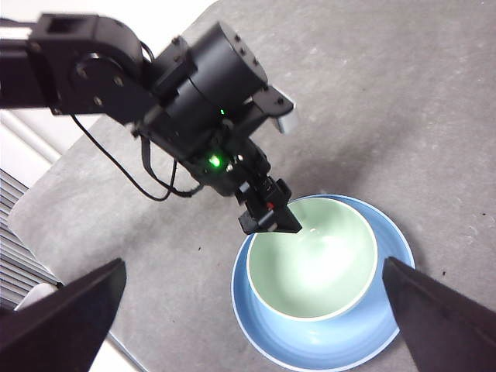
Along the gripper's own axes, the plate near (x=310, y=353) is offset from the fingertips by 5.5 centimeters right, 20.9 centimeters down and 16.0 centimeters forward.
Only counting the approach direction, the bowl near (x=318, y=259) is forward of the fingertip plane by 24.0 centimeters.
The off-center distance of the bowl near (x=318, y=259) from the gripper centerline is 7.3 centimeters right.
